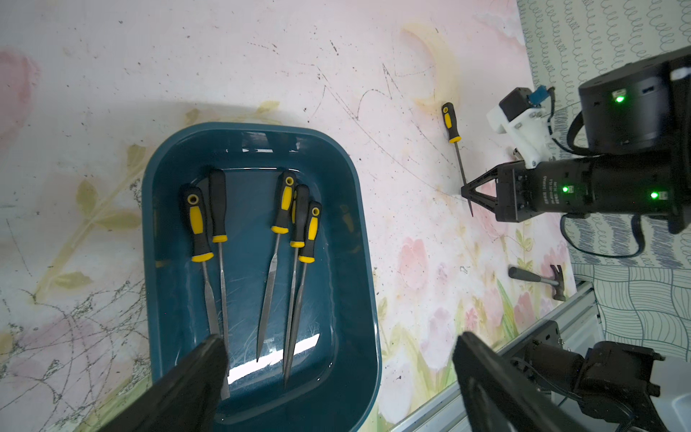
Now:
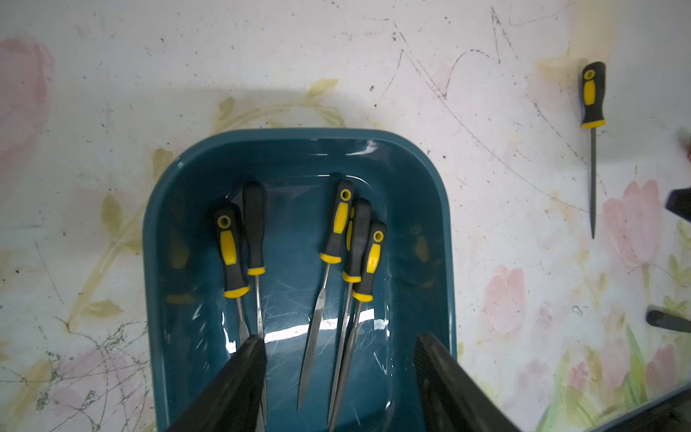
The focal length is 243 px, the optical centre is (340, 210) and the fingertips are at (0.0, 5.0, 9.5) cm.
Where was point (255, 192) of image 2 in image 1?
[219, 175]
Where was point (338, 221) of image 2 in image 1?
[284, 201]
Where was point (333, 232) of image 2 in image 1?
[281, 209]
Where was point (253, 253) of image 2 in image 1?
[217, 225]
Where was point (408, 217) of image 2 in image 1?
[337, 198]
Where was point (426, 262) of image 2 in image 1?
[352, 233]
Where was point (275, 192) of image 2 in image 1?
[232, 180]
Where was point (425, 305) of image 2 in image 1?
[354, 267]
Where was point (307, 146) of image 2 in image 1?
[259, 141]
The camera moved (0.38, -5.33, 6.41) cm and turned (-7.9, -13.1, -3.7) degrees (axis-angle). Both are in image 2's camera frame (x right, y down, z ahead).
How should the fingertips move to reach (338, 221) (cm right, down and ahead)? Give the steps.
Same point in image 1: (284, 201)
Lens distortion: small
Corrected for the turn = (284, 201) rotated by (7.9, 13.1, 3.7) degrees = (342, 166)
Disparity in y = 166 - 221 = -55 px
Pixels from centre = 166 - 210 = -44 px
Depth = (focal length * move down - pixels from centre * move ahead) / disparity = (243 * (-5.33) - (-44) * 6.41) / (-55) = (-1295.19 - (-282.04)) / (-55) = -1013.15 / (-55) = 18.4 cm
Right of the camera = (x - centre x) * depth / focal length = (338 - 340) * 18.4 / 243 = -0.2 cm
Down from the camera = (y - centre y) * depth / focal length = (221 - 210) * 18.4 / 243 = 0.8 cm
From the fingertips = (right, down, depth) - fingertips = (-0.2, 0.8, 18.4) - (0.0, 5.0, 9.5) = (-0.2, -4.2, 8.9) cm
Would the fingertips close on that exact spot? no
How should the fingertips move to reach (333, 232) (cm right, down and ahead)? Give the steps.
Same point in image 1: (281, 209)
Lens distortion: small
Corrected for the turn = (281, 209) rotated by (7.9, 13.1, 3.7) degrees = (339, 174)
Disparity in y = 174 - 232 = -58 px
Pixels from centre = 174 - 210 = -36 px
Depth = (focal length * move down - pixels from centre * move ahead) / disparity = (243 * (-5.33) - (-36) * 6.41) / (-58) = (-1295.19 - (-230.76)) / (-58) = -1064.43 / (-58) = 18.4 cm
Right of the camera = (x - centre x) * depth / focal length = (333 - 340) * 18.4 / 243 = -0.5 cm
Down from the camera = (y - centre y) * depth / focal length = (232 - 210) * 18.4 / 243 = 1.7 cm
From the fingertips = (right, down, depth) - fingertips = (-0.5, 1.7, 18.4) - (0.0, 5.0, 9.5) = (-0.5, -3.3, 8.9) cm
Would the fingertips close on that exact spot? no
